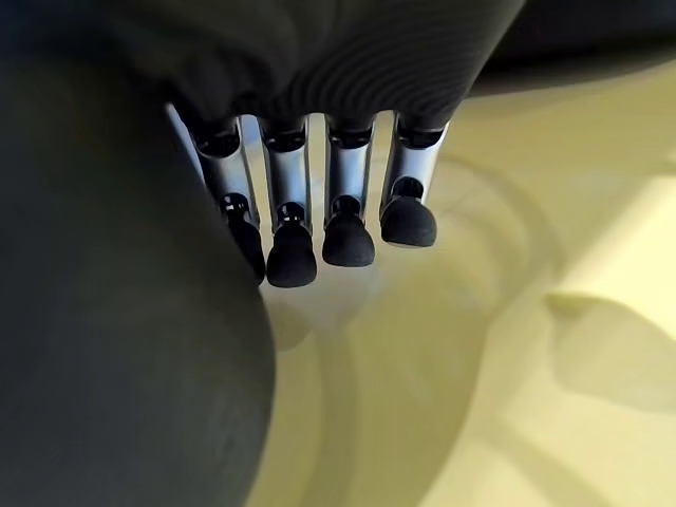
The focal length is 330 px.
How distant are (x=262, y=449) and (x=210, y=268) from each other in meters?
0.044

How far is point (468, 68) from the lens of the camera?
72mm

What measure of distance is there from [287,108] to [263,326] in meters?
0.054

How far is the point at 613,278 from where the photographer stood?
169 mm

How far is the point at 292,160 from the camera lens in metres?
0.114

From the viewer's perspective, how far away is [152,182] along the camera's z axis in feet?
0.214

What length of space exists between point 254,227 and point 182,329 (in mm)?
59

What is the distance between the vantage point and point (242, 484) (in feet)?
0.232

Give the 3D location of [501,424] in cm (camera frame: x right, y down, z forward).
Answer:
(8.6, 7.5, 16.2)

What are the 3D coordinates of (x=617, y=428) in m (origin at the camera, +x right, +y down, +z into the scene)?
(0.129, 0.069, 0.145)

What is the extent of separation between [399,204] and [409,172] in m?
0.011

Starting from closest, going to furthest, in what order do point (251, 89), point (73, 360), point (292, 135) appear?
1. point (73, 360)
2. point (251, 89)
3. point (292, 135)

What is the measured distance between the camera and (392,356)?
0.195 meters

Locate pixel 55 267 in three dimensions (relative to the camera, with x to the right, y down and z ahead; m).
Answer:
(-0.040, 0.000, 0.050)

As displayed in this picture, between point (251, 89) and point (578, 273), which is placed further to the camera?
point (578, 273)

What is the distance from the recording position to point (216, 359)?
69 mm

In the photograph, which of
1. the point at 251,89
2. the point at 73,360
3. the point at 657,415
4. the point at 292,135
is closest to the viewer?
the point at 73,360

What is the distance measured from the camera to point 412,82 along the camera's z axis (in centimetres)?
7.5

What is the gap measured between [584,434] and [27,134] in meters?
0.211

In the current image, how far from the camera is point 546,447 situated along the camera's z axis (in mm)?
151

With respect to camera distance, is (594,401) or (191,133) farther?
(594,401)

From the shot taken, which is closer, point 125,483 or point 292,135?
point 125,483

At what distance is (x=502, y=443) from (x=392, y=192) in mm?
131
